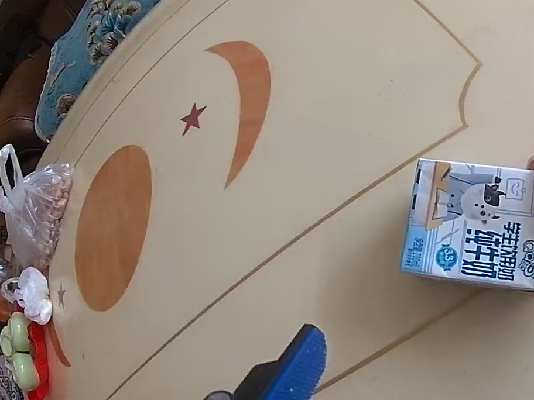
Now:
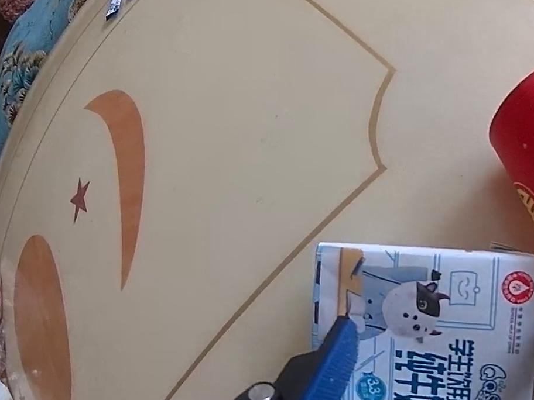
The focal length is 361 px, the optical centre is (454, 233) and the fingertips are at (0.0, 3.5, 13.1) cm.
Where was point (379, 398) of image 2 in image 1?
[452, 263]
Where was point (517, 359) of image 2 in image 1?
out of view
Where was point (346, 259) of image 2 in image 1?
[439, 168]
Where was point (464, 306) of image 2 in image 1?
[514, 200]
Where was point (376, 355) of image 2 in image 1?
[453, 232]
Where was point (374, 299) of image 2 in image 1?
[455, 194]
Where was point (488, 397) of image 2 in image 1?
[528, 265]
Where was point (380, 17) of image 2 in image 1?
[473, 26]
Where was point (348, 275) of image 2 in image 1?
[439, 178]
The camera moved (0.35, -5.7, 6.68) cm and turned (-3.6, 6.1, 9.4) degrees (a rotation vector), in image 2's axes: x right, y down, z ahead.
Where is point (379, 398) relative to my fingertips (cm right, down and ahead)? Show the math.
In image 1: (452, 263)
Lens distortion: too large to triangulate
Depth ≈ 11.9 cm
Right of the camera ≈ -2.7 cm
Down from the camera ≈ 6.0 cm
Offset = (right, down, depth) − fingertips = (-2.7, 6.0, 11.9) − (0.0, 3.5, 13.1) = (-2.7, 2.5, -1.2) cm
Between the fingers? no
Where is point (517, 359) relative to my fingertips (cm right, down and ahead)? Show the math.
In image 1: out of view, so can't triangulate
Depth ≈ 11.8 cm
Right of the camera ≈ 2.2 cm
Down from the camera ≈ 4.3 cm
Offset = (right, down, depth) − fingertips = (2.2, 4.3, 11.8) − (0.0, 3.5, 13.1) = (2.2, 0.8, -1.3) cm
Between the fingers? maybe
